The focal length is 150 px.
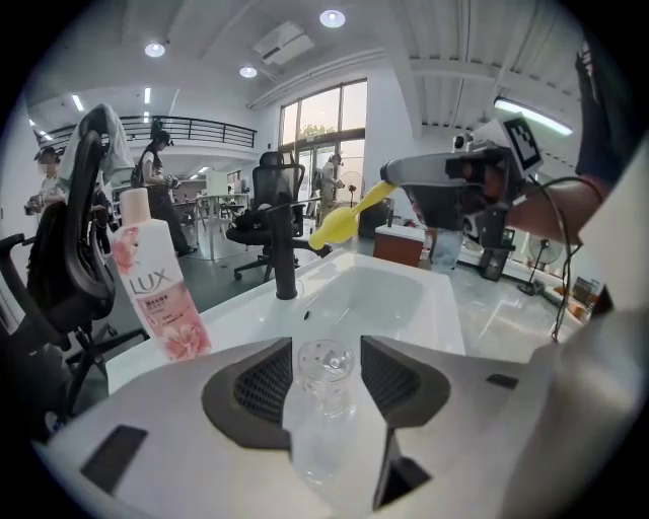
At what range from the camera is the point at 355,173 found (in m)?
3.420

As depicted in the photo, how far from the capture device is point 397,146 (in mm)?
2673

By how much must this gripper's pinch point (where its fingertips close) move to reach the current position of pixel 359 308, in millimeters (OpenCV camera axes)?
(93, 97, 343)

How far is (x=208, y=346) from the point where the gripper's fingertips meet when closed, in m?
0.192

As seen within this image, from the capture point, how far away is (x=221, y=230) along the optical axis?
2.762 m

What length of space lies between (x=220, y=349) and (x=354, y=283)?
38.5cm

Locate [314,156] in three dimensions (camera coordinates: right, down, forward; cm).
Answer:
(-35.2, -306.3, 398.9)

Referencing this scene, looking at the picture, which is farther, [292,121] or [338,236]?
[292,121]

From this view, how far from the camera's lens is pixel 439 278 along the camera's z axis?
41.3 cm

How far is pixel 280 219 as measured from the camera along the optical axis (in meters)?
0.247

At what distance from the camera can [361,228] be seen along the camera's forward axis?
316.0 cm

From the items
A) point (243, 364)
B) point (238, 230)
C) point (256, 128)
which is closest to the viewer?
point (243, 364)

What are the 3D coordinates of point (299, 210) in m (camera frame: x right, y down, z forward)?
(-0.223, -0.410, 1.207)

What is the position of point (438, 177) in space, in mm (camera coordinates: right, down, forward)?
(105, -77, 114)

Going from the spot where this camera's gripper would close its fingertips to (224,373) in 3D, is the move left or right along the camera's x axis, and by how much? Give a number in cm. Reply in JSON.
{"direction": "left", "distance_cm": 5.5}

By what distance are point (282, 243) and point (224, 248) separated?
2.205 metres

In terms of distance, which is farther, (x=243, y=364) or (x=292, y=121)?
(x=292, y=121)

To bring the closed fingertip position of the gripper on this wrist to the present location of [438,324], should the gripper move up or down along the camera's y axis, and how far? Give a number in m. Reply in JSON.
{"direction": "down", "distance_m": 0.087}

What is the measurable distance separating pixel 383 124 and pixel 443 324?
4081 millimetres

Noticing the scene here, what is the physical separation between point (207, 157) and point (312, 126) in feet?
11.551

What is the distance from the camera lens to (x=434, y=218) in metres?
0.173

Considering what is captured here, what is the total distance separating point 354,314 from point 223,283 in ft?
4.004

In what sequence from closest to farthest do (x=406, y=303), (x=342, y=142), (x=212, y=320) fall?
1. (x=212, y=320)
2. (x=406, y=303)
3. (x=342, y=142)

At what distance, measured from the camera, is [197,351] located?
5.60 inches

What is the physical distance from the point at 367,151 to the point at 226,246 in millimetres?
3475

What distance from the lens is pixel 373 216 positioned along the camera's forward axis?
2.932 metres

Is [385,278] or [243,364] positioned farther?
[385,278]
